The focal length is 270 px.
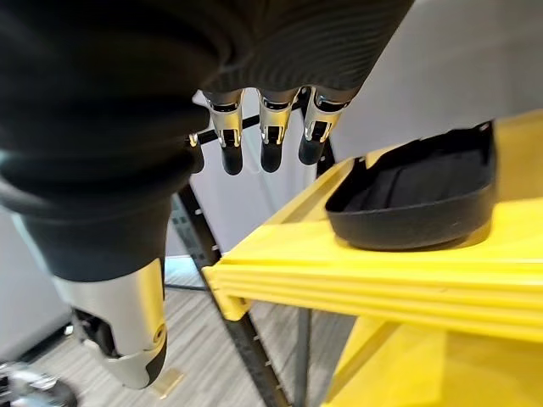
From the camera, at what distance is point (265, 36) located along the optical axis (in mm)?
64

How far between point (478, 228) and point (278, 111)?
18.0 cm

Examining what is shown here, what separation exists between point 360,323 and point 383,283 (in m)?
0.491

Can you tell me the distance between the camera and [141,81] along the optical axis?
0.159ft

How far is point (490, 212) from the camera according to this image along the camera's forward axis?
0.209m

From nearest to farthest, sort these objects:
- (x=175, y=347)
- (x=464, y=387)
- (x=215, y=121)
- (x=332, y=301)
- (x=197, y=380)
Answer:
(x=215, y=121)
(x=332, y=301)
(x=464, y=387)
(x=197, y=380)
(x=175, y=347)

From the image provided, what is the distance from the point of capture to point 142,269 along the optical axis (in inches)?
2.76

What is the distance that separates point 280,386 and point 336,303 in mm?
273

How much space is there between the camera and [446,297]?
0.624 ft

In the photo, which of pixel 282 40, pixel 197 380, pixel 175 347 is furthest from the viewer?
pixel 175 347

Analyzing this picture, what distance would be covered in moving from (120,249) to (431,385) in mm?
583

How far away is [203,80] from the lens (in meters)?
0.058

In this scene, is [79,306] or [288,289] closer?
[79,306]

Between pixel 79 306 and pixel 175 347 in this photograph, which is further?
pixel 175 347

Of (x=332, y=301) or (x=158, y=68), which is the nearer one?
(x=158, y=68)

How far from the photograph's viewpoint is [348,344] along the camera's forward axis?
0.603 meters

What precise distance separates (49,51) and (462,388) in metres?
0.616

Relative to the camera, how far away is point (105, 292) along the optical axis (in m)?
0.068

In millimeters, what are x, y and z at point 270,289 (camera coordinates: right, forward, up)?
(12, 298, -81)

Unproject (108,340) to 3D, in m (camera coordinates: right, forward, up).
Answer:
(-0.042, 0.075, -0.035)

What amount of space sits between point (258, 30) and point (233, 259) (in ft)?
0.987

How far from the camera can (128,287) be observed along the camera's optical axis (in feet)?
0.230

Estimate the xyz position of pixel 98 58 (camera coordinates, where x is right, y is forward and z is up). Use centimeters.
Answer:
(-2.5, 4.3, 2.5)
